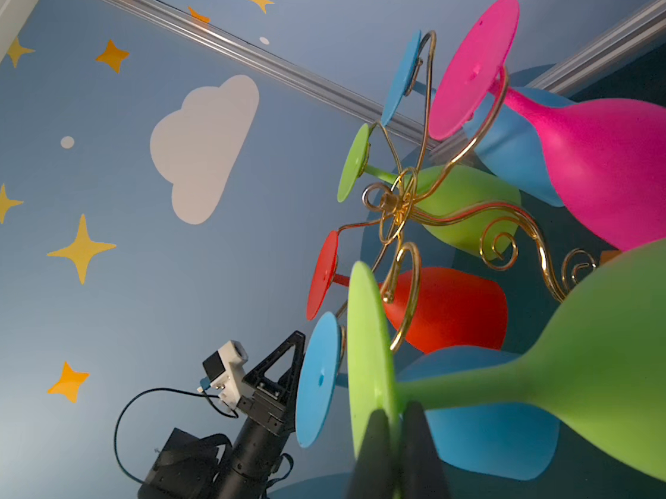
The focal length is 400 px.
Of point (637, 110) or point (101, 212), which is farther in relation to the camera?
point (101, 212)

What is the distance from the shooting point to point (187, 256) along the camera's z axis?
0.829 meters

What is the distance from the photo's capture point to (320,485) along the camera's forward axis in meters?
0.860

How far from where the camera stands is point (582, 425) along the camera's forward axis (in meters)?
0.107

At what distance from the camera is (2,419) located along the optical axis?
76.2cm

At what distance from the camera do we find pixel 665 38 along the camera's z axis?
441mm

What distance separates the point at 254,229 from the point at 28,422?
1.502 ft

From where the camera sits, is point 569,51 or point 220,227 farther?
point 220,227

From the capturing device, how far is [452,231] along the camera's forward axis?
0.378 metres

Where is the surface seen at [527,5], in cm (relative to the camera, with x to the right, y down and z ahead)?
(26.5, -31.1, 48.1)

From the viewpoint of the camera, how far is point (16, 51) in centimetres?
78.5

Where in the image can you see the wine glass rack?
[394, 197]

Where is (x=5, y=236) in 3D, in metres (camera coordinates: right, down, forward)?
(-0.552, -0.029, 0.772)

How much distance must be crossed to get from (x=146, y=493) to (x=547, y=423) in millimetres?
435

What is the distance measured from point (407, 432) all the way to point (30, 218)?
88.5 centimetres

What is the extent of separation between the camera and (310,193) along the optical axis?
884 mm

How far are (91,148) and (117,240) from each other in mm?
170

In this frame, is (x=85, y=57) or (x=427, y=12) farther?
(x=85, y=57)
